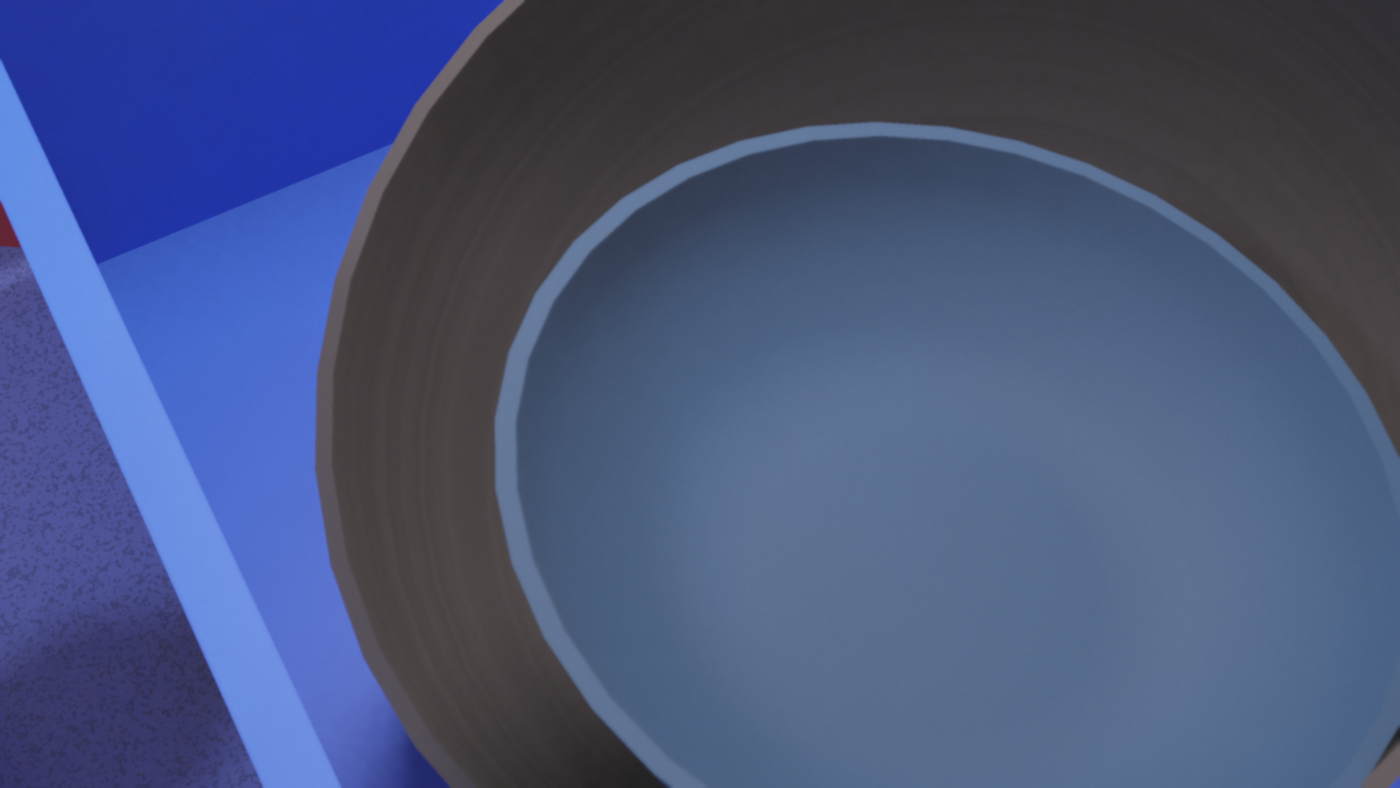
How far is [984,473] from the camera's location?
0.36m

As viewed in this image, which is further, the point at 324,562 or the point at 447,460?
the point at 324,562

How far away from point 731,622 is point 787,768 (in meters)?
0.03

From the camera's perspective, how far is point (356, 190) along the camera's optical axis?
585 mm

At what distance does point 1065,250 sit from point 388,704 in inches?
8.41

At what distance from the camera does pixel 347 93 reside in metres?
0.57

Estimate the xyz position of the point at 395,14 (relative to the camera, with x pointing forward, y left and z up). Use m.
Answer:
(0.555, 0.077, 0.096)

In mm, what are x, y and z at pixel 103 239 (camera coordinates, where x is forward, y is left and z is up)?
(567, 154, 40)

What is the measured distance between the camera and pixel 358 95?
1.876 feet

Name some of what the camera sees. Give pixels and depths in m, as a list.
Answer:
- bowl (947,481): 0.355 m

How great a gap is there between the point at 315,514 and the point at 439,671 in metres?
0.18

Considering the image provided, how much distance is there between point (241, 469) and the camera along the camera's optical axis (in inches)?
21.22

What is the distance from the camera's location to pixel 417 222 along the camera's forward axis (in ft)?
1.26

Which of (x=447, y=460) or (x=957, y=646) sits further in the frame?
(x=447, y=460)

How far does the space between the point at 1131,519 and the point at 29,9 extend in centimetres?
28.4

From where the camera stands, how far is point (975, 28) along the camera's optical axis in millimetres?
406

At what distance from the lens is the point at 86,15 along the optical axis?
506 millimetres

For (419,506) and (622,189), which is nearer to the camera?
(419,506)
